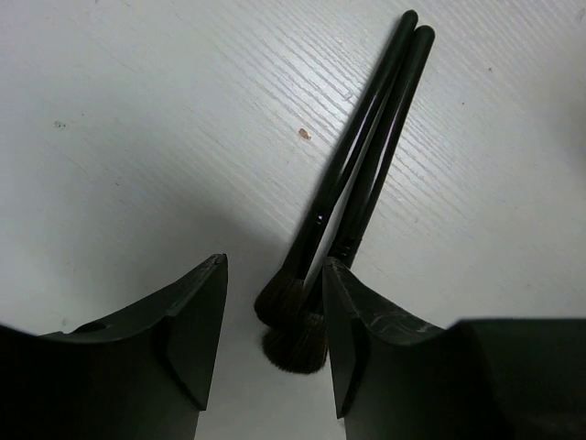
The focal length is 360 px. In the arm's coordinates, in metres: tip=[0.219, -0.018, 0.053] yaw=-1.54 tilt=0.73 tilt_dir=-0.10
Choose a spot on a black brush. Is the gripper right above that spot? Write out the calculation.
Black brush: at (296, 348)
Spot straight below the gripper: (266, 241)
Offset right in the picture: about 0.015 m
Offset up in the picture: about -0.059 m
Picture right, in the arm's axes = (cos(yaw), sin(yaw)) = (cos(-1.54), sin(-1.54)) = (0.031, -1.000)
Picture up, in the arm's axes = (-sin(yaw), cos(yaw)) = (1.000, 0.031)
Move = offset right * picture right + offset up * picture up = 0.015 * (0.031, -1.000) + (-0.059) * (1.000, 0.031) = (-0.059, -0.017) m
Target = tip + move = (0.219, -0.018) + (-0.059, -0.017) = (0.160, -0.035) m
Length of the move = sqrt((-0.059)^2 + (-0.017)^2) = 0.061 m
Lined up (within 0.02 m)? 0.061 >= 0.02, so no
